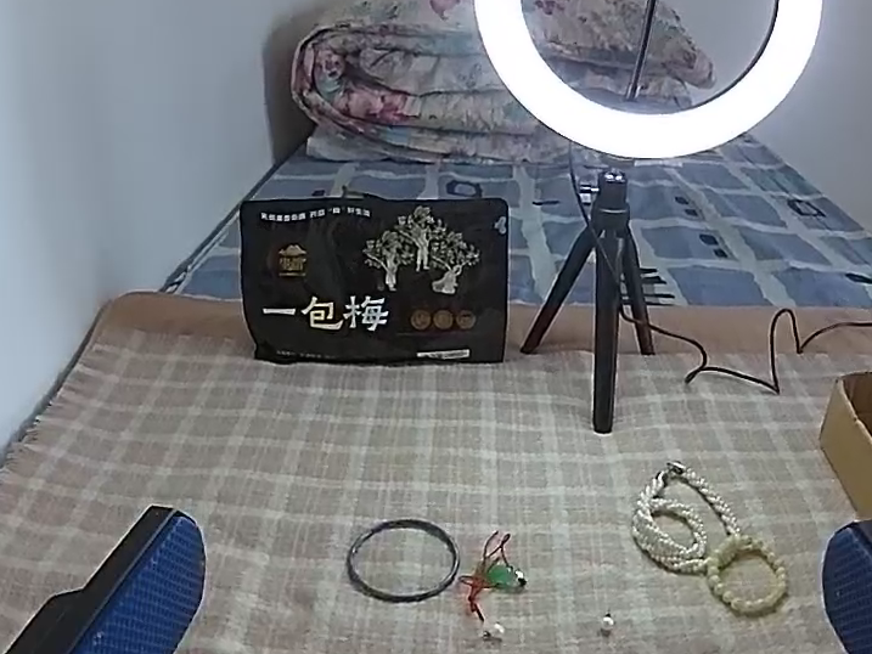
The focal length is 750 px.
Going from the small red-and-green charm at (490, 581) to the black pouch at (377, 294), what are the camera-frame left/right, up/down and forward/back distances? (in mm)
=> Left: 102 millimeters, up: 179 millimeters and forward: 207 millimeters
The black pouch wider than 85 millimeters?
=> Yes
